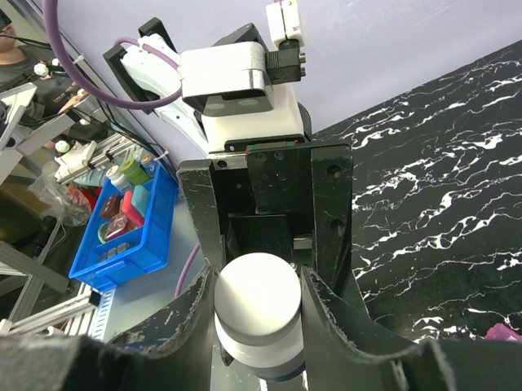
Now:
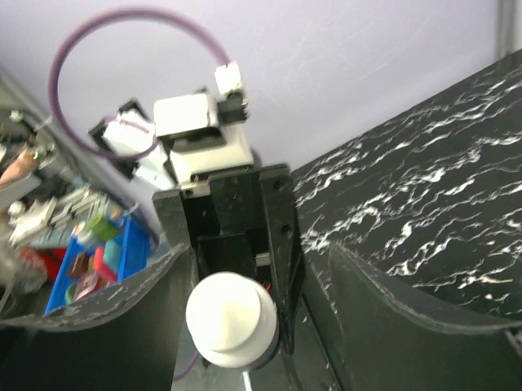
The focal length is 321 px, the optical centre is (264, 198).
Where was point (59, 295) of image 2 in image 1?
[92, 232]
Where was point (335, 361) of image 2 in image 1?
hidden
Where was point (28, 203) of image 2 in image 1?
[70, 142]
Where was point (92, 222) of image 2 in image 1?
[124, 166]
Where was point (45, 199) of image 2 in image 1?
[87, 139]
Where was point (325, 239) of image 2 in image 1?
[355, 202]
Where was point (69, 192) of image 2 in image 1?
[109, 136]
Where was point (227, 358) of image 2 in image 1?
moved
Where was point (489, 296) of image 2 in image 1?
out of view
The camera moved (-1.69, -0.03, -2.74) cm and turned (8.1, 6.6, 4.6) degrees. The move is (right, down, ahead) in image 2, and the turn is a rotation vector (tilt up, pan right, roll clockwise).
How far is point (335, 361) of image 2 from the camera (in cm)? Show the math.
In image 1: hidden, so can't triangulate
Depth by eye ≈ 44.5 cm
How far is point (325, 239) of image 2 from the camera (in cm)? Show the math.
In image 1: (355, 202)
Lens distortion: small
Without the rotation = (355, 202) rotated by (-8.1, -6.6, -4.6) degrees = (319, 241)
Shift in x = 319 − 325 = -6 px, too small to triangulate
Depth by eye ≈ 59.5 cm
